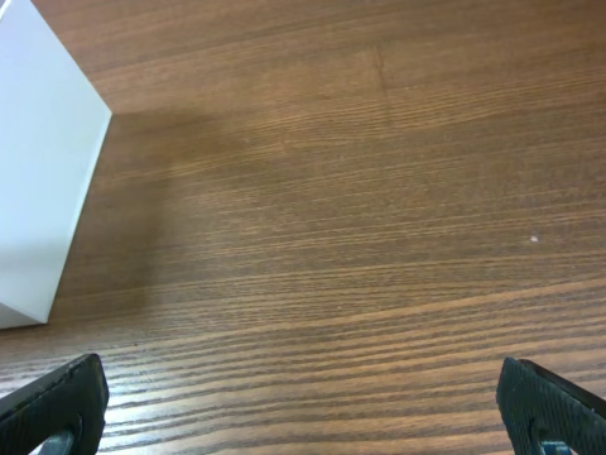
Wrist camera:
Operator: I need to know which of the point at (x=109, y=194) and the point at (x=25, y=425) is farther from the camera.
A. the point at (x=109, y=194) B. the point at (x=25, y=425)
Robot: A
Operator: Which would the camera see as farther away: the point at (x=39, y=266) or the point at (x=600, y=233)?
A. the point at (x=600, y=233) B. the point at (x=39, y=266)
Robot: B
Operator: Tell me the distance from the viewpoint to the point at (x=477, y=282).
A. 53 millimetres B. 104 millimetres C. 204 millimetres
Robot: C
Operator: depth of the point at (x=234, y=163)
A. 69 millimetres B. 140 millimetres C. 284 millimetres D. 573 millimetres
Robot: C
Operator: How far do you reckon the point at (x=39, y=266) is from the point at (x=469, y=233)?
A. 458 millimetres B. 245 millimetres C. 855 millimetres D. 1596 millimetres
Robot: B
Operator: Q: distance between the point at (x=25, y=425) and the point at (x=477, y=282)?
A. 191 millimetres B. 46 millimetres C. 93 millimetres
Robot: A
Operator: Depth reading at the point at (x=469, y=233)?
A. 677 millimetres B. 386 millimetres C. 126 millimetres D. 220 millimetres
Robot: D
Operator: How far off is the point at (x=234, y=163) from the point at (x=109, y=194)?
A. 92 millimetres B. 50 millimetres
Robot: A
